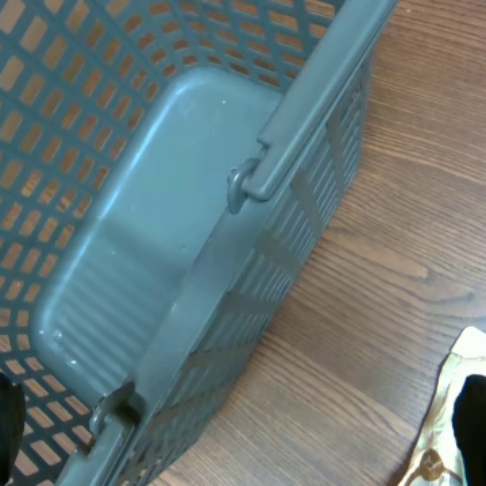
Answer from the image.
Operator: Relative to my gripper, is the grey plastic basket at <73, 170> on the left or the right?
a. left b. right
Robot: a
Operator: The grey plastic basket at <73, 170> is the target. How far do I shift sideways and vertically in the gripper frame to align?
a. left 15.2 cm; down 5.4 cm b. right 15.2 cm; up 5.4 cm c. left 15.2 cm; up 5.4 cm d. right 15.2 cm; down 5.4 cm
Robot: a
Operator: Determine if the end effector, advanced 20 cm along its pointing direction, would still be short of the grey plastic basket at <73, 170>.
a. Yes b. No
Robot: a
